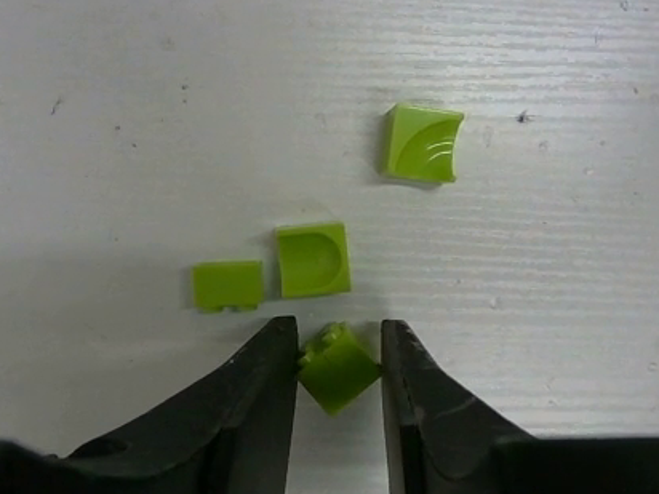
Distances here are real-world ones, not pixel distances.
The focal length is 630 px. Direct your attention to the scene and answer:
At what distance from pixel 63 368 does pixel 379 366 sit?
0.249 feet

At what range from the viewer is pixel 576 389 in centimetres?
15.8

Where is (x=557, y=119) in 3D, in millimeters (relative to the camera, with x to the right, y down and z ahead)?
(57, -32, 152)

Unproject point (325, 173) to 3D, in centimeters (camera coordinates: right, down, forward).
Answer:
(-0.1, -1.8, 15.1)

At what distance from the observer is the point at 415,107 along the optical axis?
139 millimetres

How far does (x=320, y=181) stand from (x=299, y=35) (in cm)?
3.4

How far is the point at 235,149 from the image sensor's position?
15.0cm

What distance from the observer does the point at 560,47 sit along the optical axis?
0.151 metres

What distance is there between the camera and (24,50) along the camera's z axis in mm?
147

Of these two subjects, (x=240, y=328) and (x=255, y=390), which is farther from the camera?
(x=240, y=328)

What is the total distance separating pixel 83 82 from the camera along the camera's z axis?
148 mm

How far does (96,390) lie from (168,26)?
0.088m

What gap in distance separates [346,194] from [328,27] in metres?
0.039

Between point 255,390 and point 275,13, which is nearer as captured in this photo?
point 255,390

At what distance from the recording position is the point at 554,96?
0.152m

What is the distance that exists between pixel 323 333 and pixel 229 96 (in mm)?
60

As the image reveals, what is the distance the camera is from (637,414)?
0.159 metres

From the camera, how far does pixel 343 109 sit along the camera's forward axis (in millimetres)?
150

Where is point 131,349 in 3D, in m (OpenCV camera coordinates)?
(-0.047, 0.025, 0.153)

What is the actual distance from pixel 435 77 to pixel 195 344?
0.284ft
